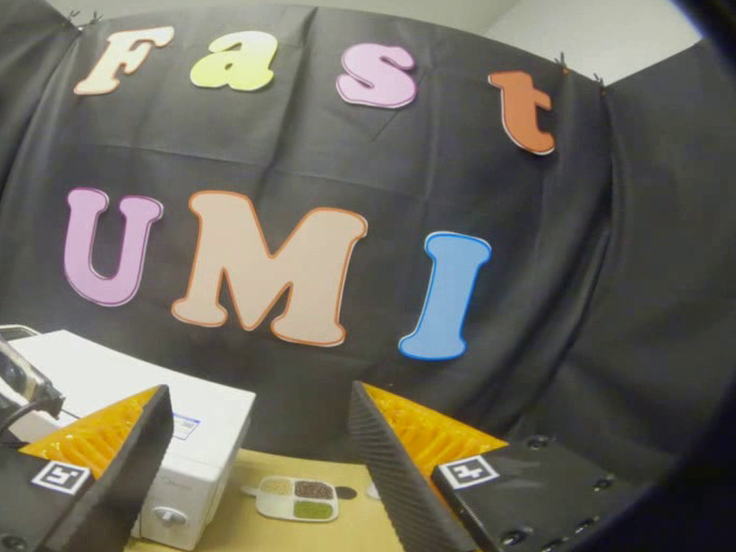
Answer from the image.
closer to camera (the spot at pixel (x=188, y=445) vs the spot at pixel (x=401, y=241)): the spot at pixel (x=188, y=445)
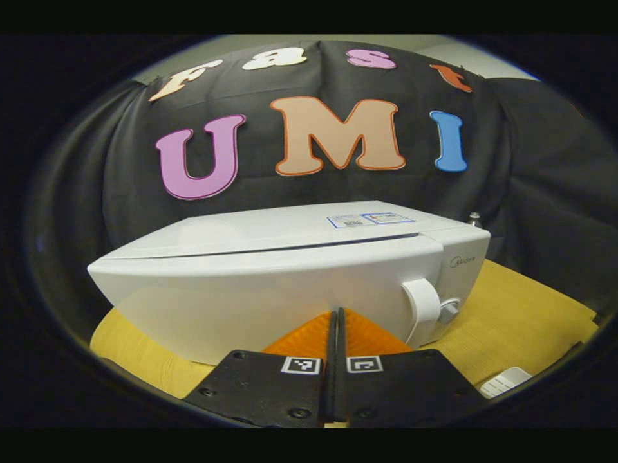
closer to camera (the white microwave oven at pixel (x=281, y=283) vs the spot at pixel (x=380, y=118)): the white microwave oven at pixel (x=281, y=283)
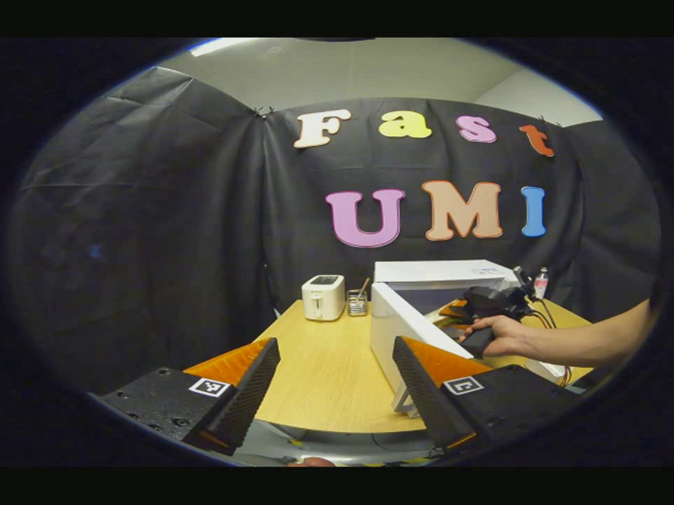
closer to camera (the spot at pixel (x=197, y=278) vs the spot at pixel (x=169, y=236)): the spot at pixel (x=169, y=236)
